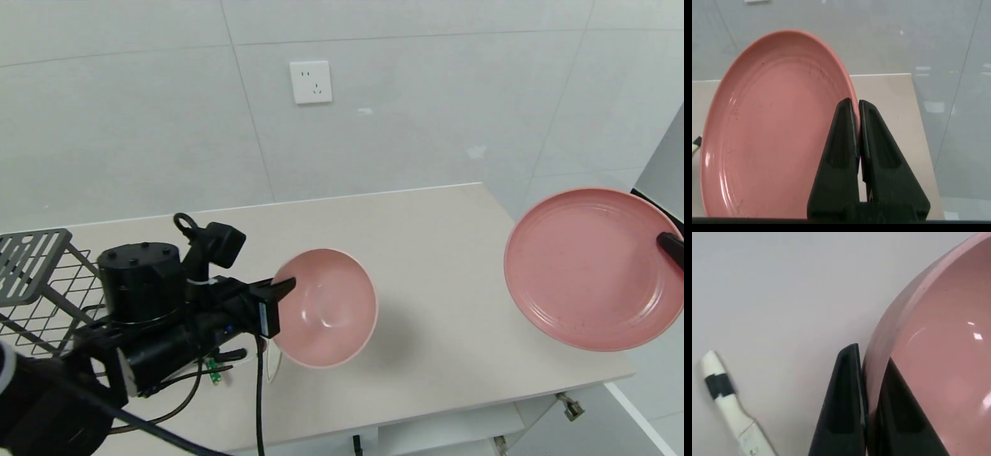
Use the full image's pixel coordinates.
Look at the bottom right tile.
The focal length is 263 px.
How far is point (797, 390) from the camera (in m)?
0.304
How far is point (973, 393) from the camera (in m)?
0.162
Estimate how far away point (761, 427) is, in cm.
27.7
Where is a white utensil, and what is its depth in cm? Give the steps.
Location: (741, 433)
Endpoints: (734, 437), (757, 424)
Apparent size = √((757 − 734)² + (437 − 424)²) = 26 px
True size ≈ 2.5 cm
Distance = focal length × true size / apparent size = 263 × 2.5 / 26 = 25.3 cm
